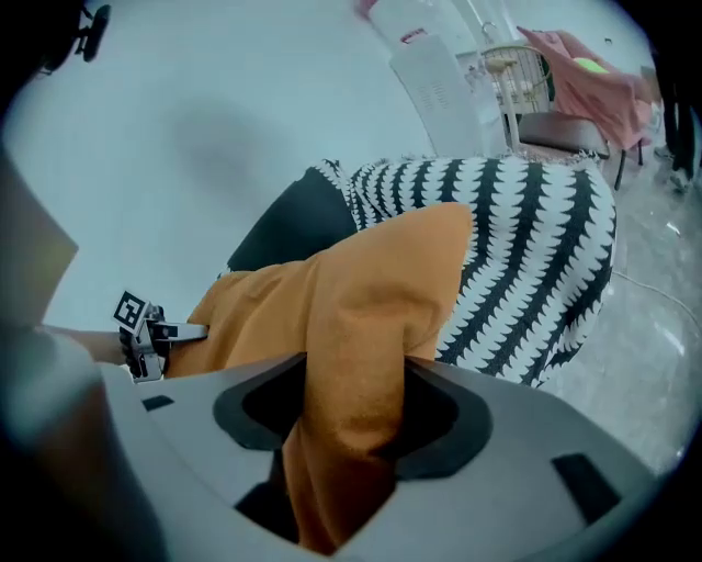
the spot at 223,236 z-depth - 0.45 m
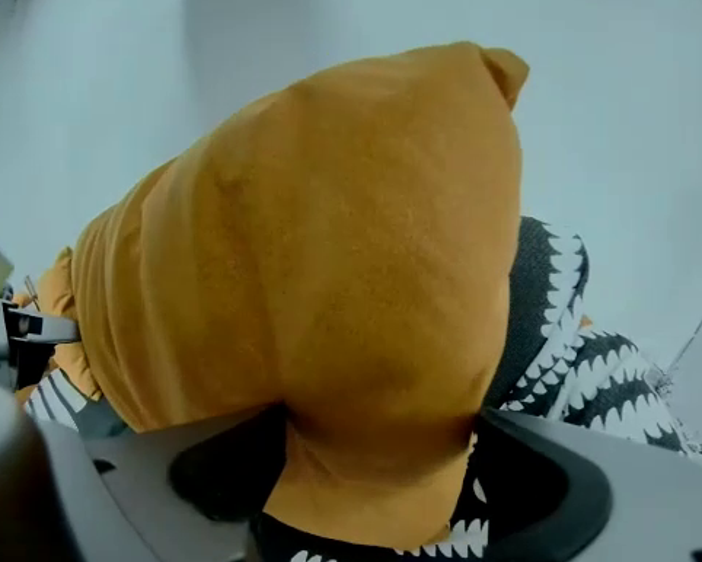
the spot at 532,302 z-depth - 0.17 m
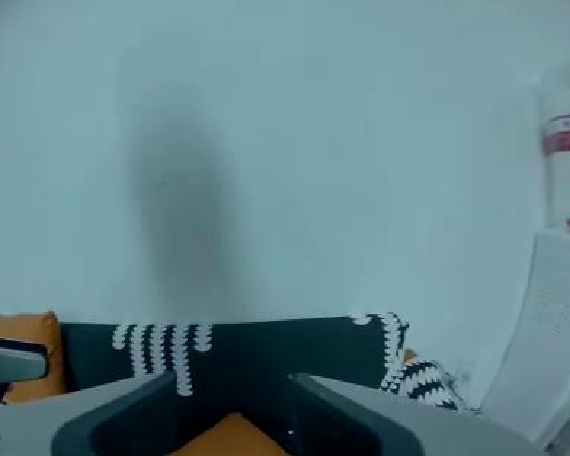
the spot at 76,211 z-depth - 0.46 m
